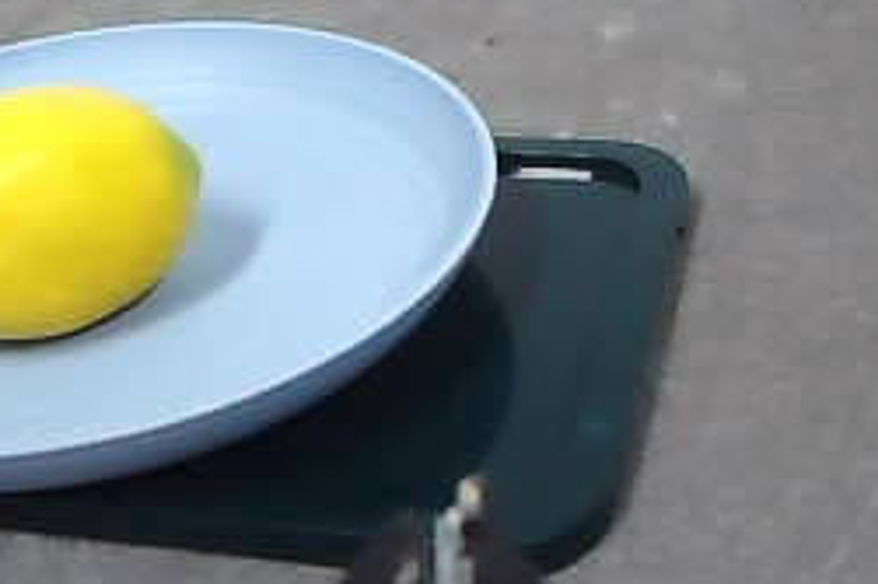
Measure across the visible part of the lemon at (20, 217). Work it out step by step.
Real span ≈ 5.5 cm
Edge pixels: (20, 92), (20, 337)
Span in the image = 337 - 92 = 245 px
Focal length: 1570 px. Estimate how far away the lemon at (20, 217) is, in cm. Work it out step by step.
Distance from the camera = focal length · real span / span in the image = 1570 · 5.5 / 245 = 35.2 cm
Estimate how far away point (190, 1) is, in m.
0.559
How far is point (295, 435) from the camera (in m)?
0.338
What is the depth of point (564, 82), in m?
0.480
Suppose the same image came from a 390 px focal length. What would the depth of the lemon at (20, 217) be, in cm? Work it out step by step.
Distance from the camera = focal length · real span / span in the image = 390 · 5.5 / 245 = 8.8 cm
